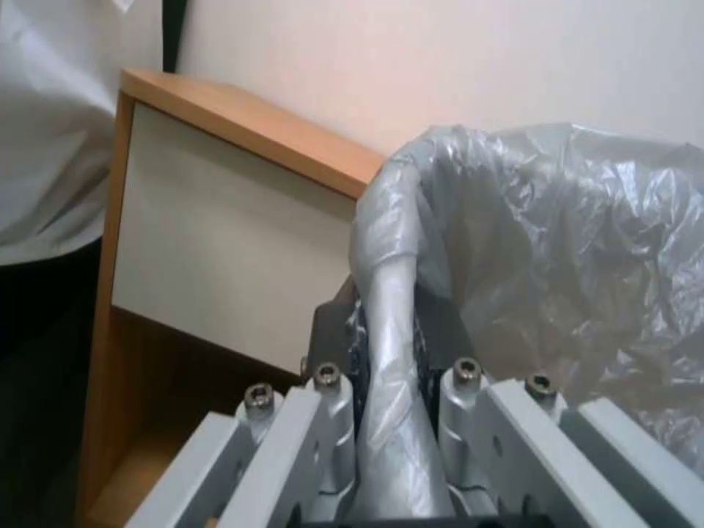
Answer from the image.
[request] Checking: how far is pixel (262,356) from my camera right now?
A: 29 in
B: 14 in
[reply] B: 14 in
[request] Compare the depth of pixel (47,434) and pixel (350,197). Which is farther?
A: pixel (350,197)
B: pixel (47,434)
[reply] B: pixel (47,434)
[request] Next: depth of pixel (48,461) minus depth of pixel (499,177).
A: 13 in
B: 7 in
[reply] A: 13 in
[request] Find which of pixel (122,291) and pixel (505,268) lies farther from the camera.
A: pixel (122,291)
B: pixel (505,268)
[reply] A: pixel (122,291)
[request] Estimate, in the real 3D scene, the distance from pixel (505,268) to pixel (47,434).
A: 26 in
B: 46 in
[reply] A: 26 in
